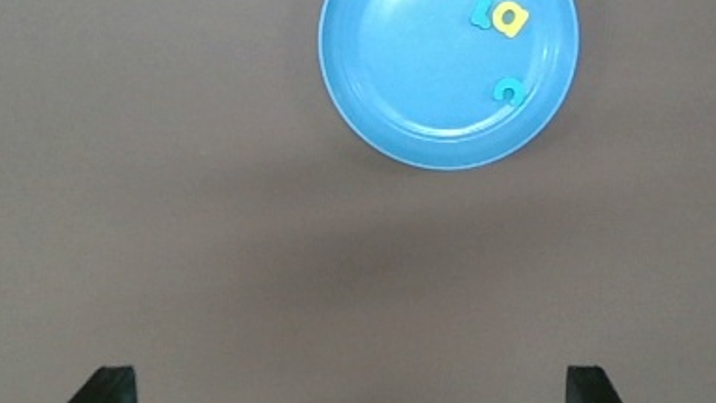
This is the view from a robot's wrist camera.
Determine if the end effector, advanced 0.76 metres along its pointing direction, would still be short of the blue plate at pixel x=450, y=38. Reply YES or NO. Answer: NO
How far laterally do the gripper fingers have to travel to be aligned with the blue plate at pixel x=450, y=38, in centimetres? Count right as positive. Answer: +5.0
